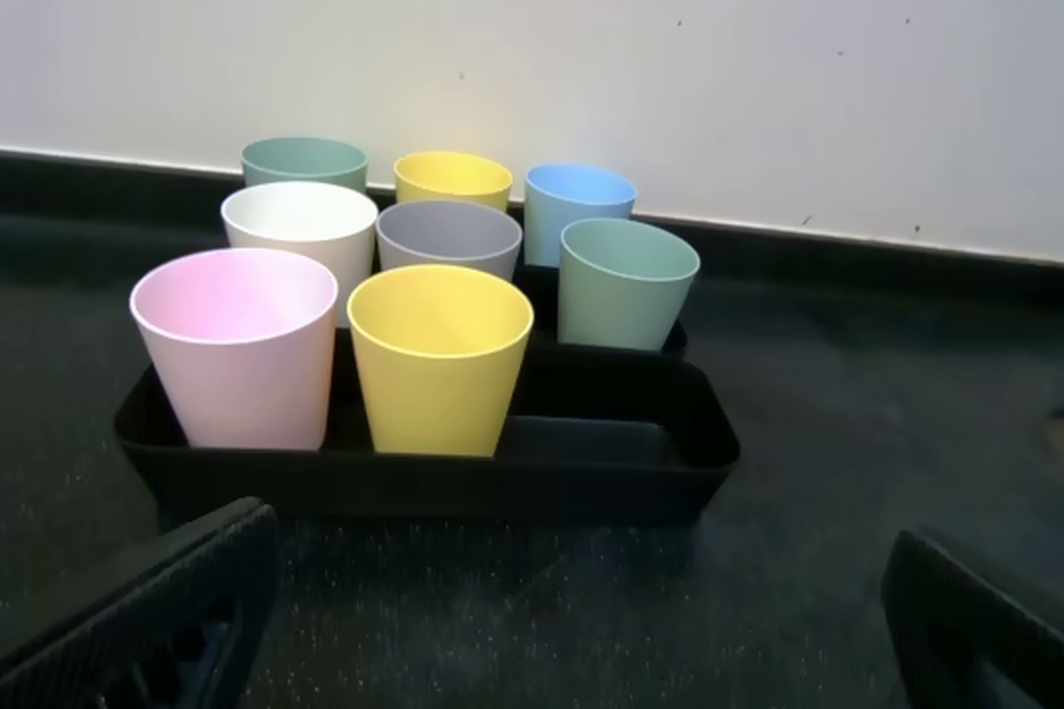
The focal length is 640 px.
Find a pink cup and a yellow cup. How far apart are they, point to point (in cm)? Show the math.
Pink cup: at (233, 308), depth ≈ 28.6 cm
Yellow cup: at (438, 316), depth ≈ 30.9 cm
Difference in the image plane ≈ 8.9 cm
Depth difference = 30.9 - 28.6 = 2.3 cm
Straight-line distance = √(difference in the image plane² + depth difference²) = √(8.9² + 2.3²) = 9.2 cm
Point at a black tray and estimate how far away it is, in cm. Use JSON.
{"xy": [617, 446], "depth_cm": 35.3}
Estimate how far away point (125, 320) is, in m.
0.389
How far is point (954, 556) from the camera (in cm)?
7.8
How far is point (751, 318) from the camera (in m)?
0.523
